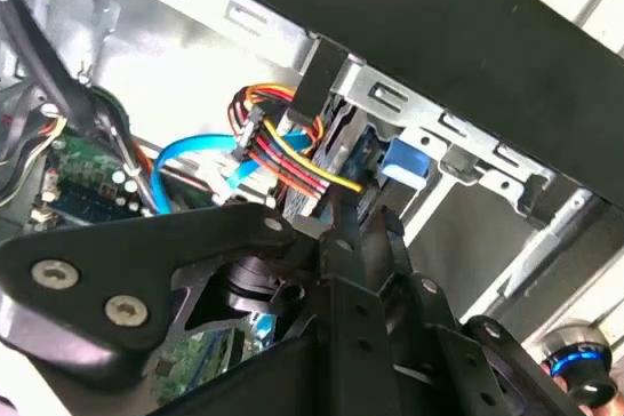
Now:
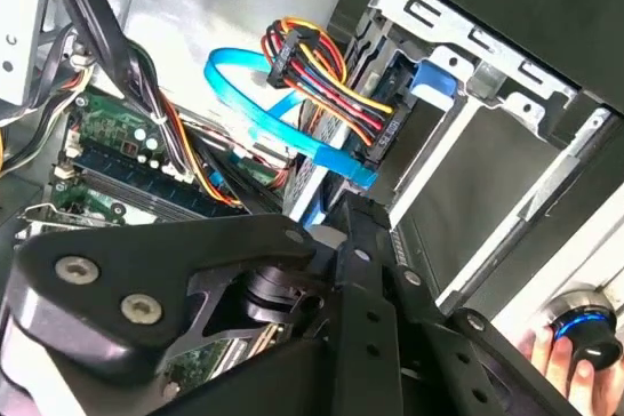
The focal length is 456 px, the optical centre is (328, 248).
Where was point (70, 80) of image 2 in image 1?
[44, 126]
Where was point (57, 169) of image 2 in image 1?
[34, 212]
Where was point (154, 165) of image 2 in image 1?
[134, 207]
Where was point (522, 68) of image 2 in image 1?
[497, 151]
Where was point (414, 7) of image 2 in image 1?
[379, 92]
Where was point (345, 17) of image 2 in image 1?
[307, 100]
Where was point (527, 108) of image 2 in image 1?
[505, 185]
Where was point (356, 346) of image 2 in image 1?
on the gripper
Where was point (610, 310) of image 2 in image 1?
[605, 346]
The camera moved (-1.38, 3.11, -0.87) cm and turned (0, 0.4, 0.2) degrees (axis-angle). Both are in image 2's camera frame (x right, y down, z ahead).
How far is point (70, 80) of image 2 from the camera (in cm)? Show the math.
Same point in image 1: (44, 126)
Lens distortion: small
Without the rotation = (44, 126) rotated by (0, -0.4, -0.2) degrees = (39, 126)
Shift in y = 126 − 80 = 46 px
Pixels from centre = 126 − 248 = -122 px
Depth = (focal length × move down − pixels from centre × move ahead) / shift = (456 × 3.11 − (-122) × (-0.87)) / 46 = (1418.16 − 106.14) / 46 = 1312.02 / 46 = 28.5 cm
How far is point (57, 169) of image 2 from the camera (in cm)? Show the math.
Same point in image 1: (34, 212)
Lens distortion: small
Without the rotation = (34, 212) rotated by (0, -0.4, -0.2) degrees = (29, 213)
Shift in y = 213 − 169 = 44 px
Pixels from centre = 213 − 248 = -35 px
Depth = (focal length × move down − pixels from centre × move ahead) / shift = (456 × 3.11 − (-35) × (-0.87)) / 44 = (1418.16 − 30.45) / 44 = 1387.71 / 44 = 31.5 cm
